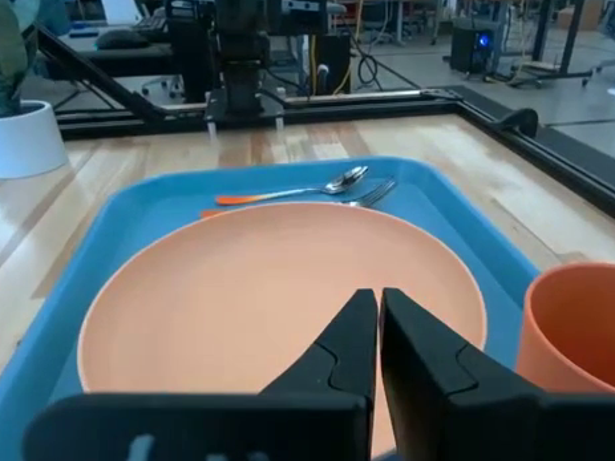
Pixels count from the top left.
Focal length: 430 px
Input: Can you tell if the surface at (9, 413) is closer to the camera than the surface at (69, 366)? (yes/no)
Output: yes
Input: Seen from the camera, which is farther off, the surface at (597, 190) or the surface at (39, 148)?
Output: the surface at (39, 148)
Input: How far from the surface at (39, 148) is the surface at (469, 52)? Roughly is fine. Don't use digits.
Output: four hundred eighty-two centimetres
Input: So how far away from us is the surface at (384, 146) in this picture? Roughly is fine. Don't use digits.
Output: fifty-nine centimetres
Input: Nearer to camera: the surface at (469, 52), or the surface at (25, 122)?
Output: the surface at (25, 122)
Input: Estimate the real-world distance between the surface at (597, 190) and the surface at (9, 413). Roughly is fine. Don't use digits.
Output: fifty-one centimetres
